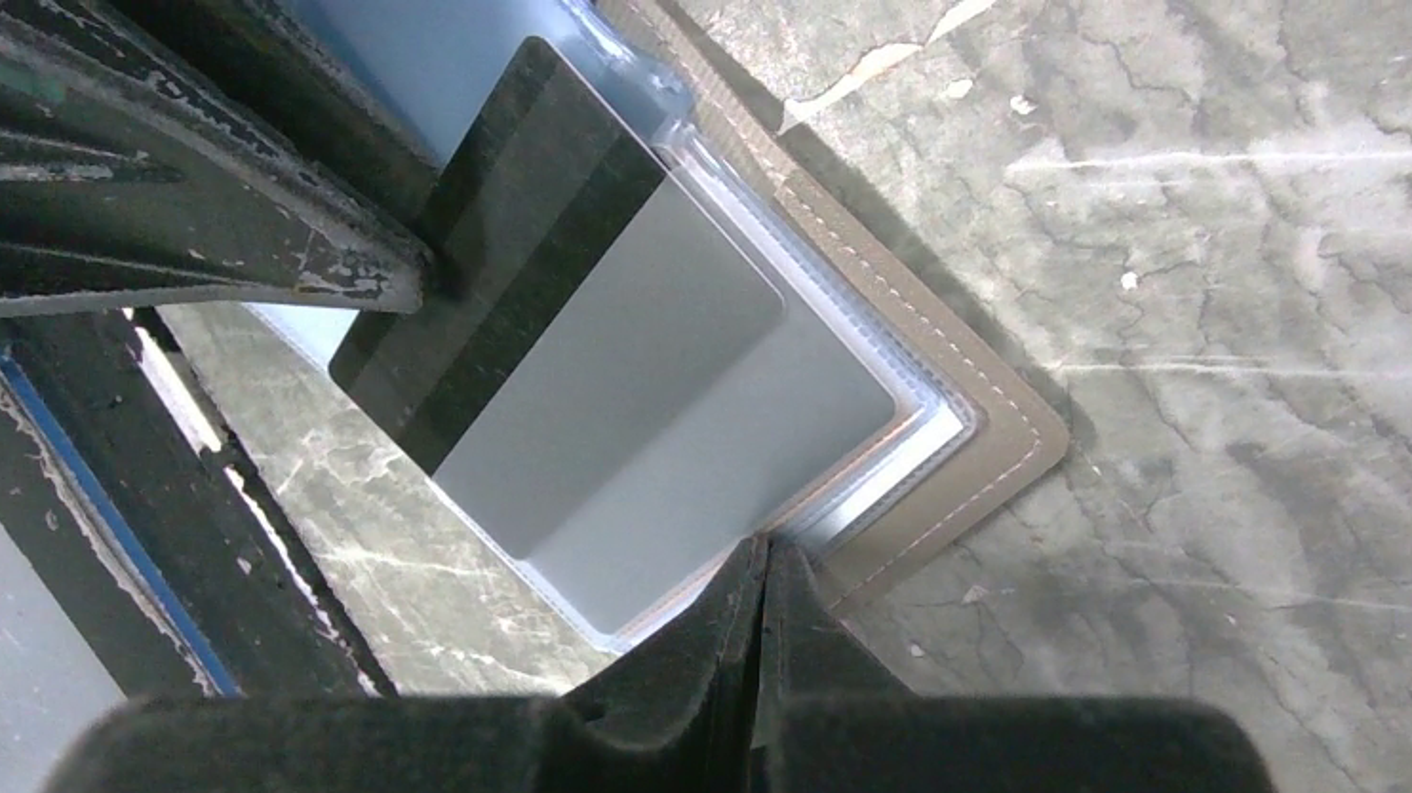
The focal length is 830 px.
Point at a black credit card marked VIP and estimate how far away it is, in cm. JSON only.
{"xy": [552, 175], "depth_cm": 13.3}
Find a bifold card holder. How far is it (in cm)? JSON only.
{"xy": [682, 375], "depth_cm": 14.1}
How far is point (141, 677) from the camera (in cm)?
26.2
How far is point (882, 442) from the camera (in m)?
0.14
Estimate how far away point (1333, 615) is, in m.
0.12
